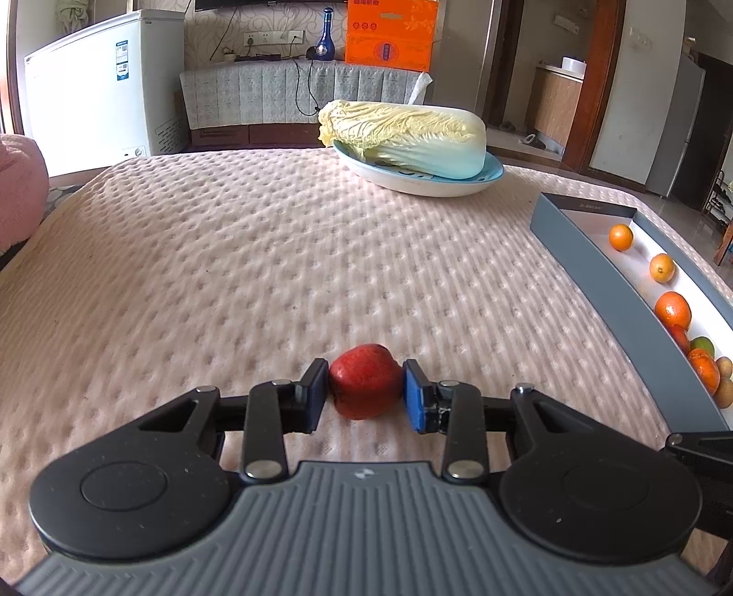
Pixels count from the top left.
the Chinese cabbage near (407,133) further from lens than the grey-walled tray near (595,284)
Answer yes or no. yes
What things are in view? red round fruit, cabbage on a plate, tray of fruit, orange box, blue bottle, white freezer
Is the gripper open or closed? closed around a round object
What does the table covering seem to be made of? It seems to be made of quilted fabric.
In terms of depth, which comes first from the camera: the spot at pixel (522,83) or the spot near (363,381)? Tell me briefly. The spot near (363,381) is in front.
